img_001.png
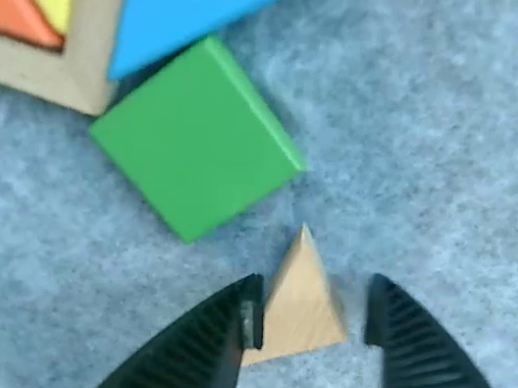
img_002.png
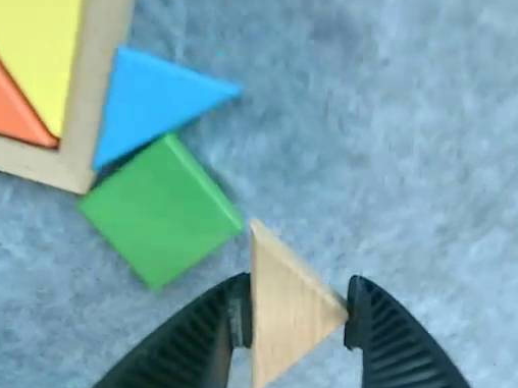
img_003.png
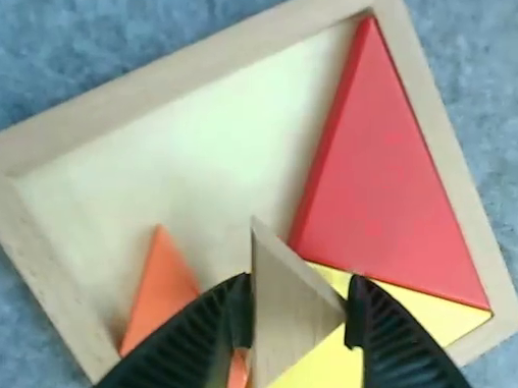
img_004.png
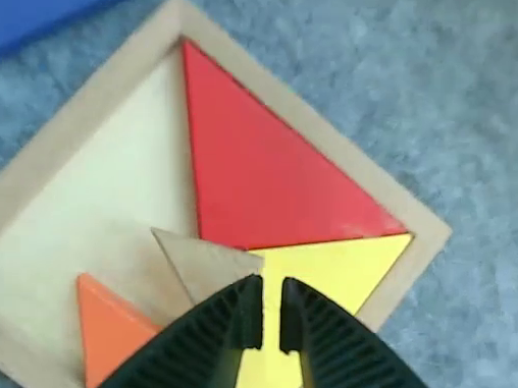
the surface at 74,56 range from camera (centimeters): 15
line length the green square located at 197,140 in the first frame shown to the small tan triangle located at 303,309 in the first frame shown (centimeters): 5
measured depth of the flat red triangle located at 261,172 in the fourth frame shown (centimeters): 15
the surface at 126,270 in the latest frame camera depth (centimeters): 15
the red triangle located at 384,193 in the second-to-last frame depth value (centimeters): 13
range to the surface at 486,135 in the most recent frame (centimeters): 17
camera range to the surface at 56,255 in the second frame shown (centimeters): 15
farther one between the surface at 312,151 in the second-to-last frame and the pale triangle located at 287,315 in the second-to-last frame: surface at 312,151 in the second-to-last frame
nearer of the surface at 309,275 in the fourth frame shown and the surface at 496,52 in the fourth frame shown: surface at 309,275 in the fourth frame shown
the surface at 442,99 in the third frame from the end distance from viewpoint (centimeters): 13
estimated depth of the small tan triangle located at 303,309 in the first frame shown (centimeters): 12
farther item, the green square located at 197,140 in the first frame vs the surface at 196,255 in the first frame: surface at 196,255 in the first frame
